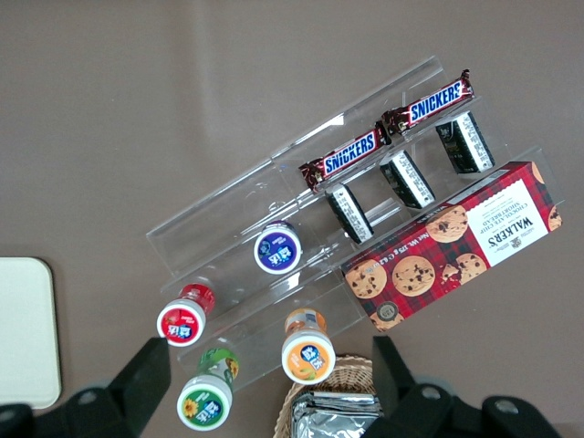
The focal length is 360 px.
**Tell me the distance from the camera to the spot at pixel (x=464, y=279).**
~42.2 centimeters.

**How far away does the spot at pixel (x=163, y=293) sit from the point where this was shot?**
~50.9 centimeters.

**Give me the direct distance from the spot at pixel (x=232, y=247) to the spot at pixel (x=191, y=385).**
~22.1 centimeters.

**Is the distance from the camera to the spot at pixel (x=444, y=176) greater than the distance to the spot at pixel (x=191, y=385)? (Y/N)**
Y.

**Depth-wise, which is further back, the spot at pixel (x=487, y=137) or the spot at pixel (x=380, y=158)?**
The spot at pixel (x=487, y=137).

